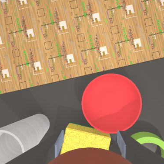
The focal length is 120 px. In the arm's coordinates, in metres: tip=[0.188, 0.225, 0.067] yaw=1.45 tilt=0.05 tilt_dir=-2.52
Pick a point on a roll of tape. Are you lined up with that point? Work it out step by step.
Roll of tape: pixel (156, 140)
Spot straight below the gripper: (92, 108)
Error right in the picture ≈ 0.128 m
Error up in the picture ≈ -0.057 m
Picture right, in the arm's axes = (cos(yaw), sin(yaw)) = (cos(1.45), sin(1.45)) = (0.121, 0.993)
Picture up, in the arm's axes = (-sin(yaw), cos(yaw)) = (-0.993, 0.121)
Move = error right · picture right + error up · picture up = 0.128 · (0.121, 0.993) + (-0.057) · (-0.993, 0.121) = (0.072, 0.120) m
Target = tip + move = (0.188, 0.225) + (0.072, 0.120) = (0.260, 0.345) m
Distance to move = √(0.072² + 0.120²) = 0.140 m
Lined up (within 0.02 m)? 0.140 ≥ 0.02, so no
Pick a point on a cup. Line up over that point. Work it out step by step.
Cup: pixel (7, 145)
Spot straight below the gripper: (92, 108)
Error right in the picture ≈ -0.146 m
Error up in the picture ≈ -0.051 m
Picture right, in the arm's axes = (cos(yaw), sin(yaw)) = (cos(1.45), sin(1.45)) = (0.121, 0.993)
Picture up, in the arm's axes = (-sin(yaw), cos(yaw)) = (-0.993, 0.121)
Move = error right · picture right + error up · picture up = -0.146 · (0.121, 0.993) + (-0.051) · (-0.993, 0.121) = (0.033, -0.151) m
Target = tip + move = (0.188, 0.225) + (0.033, -0.151) = (0.221, 0.074) m
Distance to move = √(0.033² + (-0.151)²) = 0.155 m
Lined up before the move (within 0.02 m)? 0.155 ≥ 0.02, so no
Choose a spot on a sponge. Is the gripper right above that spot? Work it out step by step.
Sponge: pixel (84, 138)
Spot straight below the gripper: (92, 108)
Error right in the picture ≈ -0.016 m
Error up in the picture ≈ -0.050 m
Picture right, in the arm's axes = (cos(yaw), sin(yaw)) = (cos(1.45), sin(1.45)) = (0.121, 0.993)
Picture up, in the arm's axes = (-sin(yaw), cos(yaw)) = (-0.993, 0.121)
Move = error right · picture right + error up · picture up = -0.016 · (0.121, 0.993) + (-0.050) · (-0.993, 0.121) = (0.048, -0.022) m
Target = tip + move = (0.188, 0.225) + (0.048, -0.022) = (0.236, 0.203) m
Distance to move = √(0.048² + (-0.022)²) = 0.053 m
Lined up (within 0.02 m)? 0.053 ≥ 0.02, so no
